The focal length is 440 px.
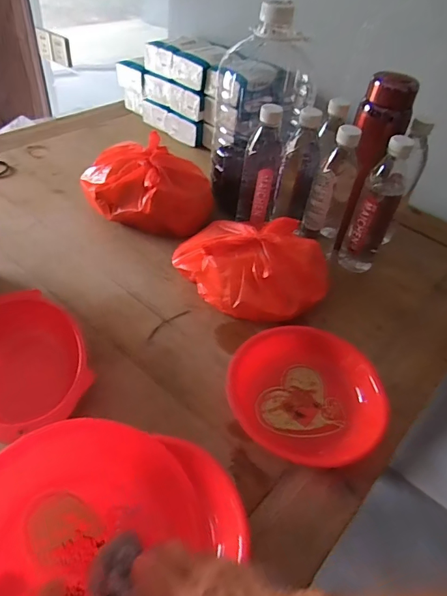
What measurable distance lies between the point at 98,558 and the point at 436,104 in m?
1.13

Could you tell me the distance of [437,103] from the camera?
102.5 centimetres

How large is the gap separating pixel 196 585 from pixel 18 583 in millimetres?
123

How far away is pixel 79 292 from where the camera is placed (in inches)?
25.50

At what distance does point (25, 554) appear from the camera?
0.31 m

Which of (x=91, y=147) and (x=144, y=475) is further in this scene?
(x=91, y=147)

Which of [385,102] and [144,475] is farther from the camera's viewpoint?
[385,102]

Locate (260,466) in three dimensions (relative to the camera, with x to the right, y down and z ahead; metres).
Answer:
(0.043, 0.194, 0.503)

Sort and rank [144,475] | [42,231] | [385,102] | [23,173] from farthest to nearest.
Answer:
[23,173], [42,231], [385,102], [144,475]

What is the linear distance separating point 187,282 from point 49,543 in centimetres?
41.6

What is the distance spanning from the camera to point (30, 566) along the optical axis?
0.31m

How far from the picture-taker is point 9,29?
1513mm

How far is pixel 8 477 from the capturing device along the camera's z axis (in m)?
0.31

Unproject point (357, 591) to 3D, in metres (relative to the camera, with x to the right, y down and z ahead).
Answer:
(0.323, 0.708, 1.052)

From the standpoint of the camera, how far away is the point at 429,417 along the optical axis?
124.3 cm

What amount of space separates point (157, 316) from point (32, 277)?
0.663 ft

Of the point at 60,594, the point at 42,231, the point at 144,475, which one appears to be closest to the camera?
the point at 60,594

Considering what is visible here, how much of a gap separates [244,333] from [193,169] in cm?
30.3

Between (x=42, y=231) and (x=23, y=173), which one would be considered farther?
(x=23, y=173)

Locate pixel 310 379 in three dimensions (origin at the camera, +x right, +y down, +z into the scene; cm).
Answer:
(11.4, 10.7, 57.0)

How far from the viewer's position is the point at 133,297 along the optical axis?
2.127 feet

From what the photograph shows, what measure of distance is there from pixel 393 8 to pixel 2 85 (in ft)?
4.72

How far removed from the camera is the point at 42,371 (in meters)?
0.51
